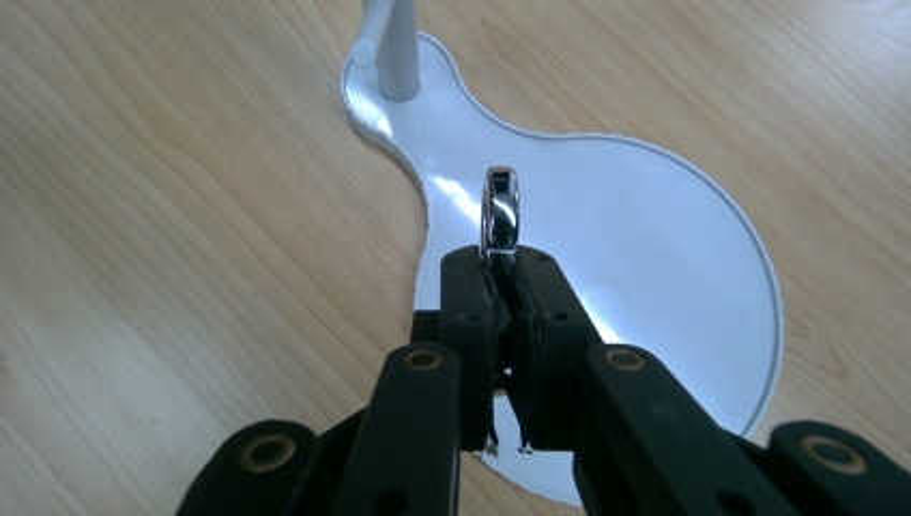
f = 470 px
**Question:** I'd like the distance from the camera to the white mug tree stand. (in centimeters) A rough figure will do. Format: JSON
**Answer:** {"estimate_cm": 22}

